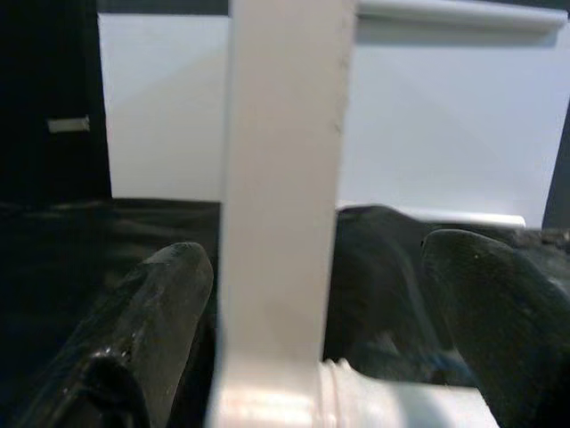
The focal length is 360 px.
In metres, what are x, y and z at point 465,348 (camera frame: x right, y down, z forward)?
(0.040, 0.031, 0.080)

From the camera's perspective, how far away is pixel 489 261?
3.04 inches

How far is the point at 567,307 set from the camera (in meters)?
0.06

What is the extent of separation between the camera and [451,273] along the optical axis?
8.5 centimetres

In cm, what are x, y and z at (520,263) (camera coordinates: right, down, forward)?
(5.0, 1.1, 7.6)

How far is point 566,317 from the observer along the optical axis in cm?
6.1

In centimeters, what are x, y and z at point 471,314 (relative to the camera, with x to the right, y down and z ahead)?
(4.1, 2.3, 7.8)

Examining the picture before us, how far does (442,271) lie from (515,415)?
33 mm

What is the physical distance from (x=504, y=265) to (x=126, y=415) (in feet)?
0.26

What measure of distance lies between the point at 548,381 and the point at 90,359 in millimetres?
75

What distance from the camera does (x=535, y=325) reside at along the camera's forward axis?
0.207 ft

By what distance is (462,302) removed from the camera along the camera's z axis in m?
0.08

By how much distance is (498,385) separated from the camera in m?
0.07

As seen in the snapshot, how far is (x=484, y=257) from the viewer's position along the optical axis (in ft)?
0.26

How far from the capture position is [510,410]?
6.6 cm

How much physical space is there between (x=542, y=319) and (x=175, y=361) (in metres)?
0.07
